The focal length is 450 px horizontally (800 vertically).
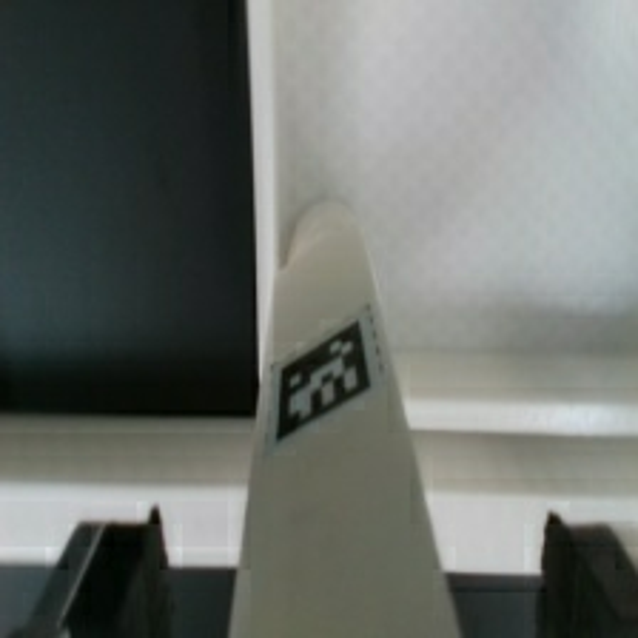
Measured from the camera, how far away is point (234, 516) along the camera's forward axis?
171 mm

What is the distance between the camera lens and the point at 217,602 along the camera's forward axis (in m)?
0.215

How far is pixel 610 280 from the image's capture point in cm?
18.4

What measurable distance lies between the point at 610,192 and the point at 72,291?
0.705 ft

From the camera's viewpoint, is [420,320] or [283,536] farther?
[420,320]

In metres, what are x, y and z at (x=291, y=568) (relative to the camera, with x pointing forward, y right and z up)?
(0.068, -0.005, -0.022)

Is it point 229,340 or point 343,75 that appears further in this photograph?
point 229,340

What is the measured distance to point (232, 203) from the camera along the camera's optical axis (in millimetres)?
176

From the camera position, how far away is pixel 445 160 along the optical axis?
0.173m

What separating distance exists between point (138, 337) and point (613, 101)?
193 millimetres

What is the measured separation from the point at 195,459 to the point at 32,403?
3.02 inches

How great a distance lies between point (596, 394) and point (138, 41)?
0.612 ft

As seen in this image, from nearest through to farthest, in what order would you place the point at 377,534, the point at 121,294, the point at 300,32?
1. the point at 377,534
2. the point at 300,32
3. the point at 121,294

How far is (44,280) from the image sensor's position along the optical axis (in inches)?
7.12

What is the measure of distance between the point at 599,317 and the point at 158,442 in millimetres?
182

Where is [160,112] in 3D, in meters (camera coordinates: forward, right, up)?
(0.168, -0.061, 0.042)

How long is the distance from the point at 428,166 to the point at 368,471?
4.46 inches

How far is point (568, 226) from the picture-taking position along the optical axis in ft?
0.589

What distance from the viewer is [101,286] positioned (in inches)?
7.16

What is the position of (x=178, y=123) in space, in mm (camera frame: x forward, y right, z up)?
(170, -55, 40)

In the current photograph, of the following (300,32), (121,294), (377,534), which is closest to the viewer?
(377,534)

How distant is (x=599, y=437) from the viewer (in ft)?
0.635

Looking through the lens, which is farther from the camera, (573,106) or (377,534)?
(573,106)
